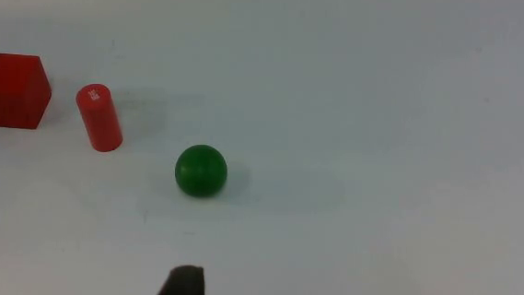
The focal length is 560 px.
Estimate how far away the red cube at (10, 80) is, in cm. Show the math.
Physical span ≈ 6.6 cm
Endpoints: (7, 126), (12, 54)
Apparent span = √((12 − 7)² + (126 − 54)²) = 72 px
Distance = focal length × physical span / apparent span = 560 × 6.6 / 72 = 51.3 cm
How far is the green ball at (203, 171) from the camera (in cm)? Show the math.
Physical span ≈ 4.2 cm
Endpoints: (175, 171), (227, 171)
Apparent span = 227 − 175 = 52 px
Distance = focal length × physical span / apparent span = 560 × 4.2 / 52 = 45.2 cm
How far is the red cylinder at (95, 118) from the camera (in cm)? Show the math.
Physical span ≈ 2.8 cm
Endpoints: (84, 122), (115, 113)
Apparent span = √((115 − 84)² + (122 − 113)²) = 32 px
Distance = focal length × physical span / apparent span = 560 × 2.8 / 32 = 49.0 cm
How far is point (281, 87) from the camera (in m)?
0.56
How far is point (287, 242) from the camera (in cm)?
44.3
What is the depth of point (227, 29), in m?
0.62
